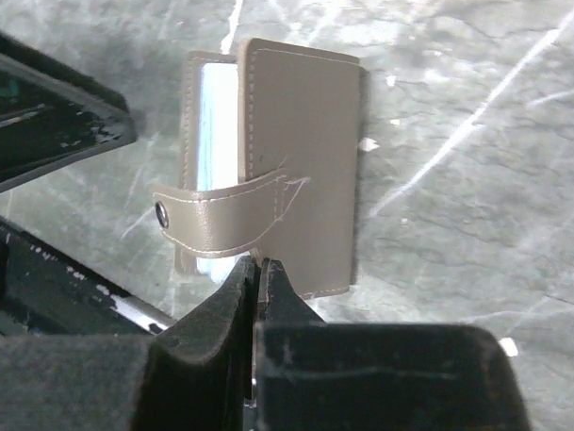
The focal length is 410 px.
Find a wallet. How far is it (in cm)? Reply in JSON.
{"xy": [281, 216], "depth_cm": 15.1}
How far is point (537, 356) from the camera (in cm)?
17.1
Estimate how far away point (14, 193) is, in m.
0.288
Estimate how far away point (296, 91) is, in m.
0.143
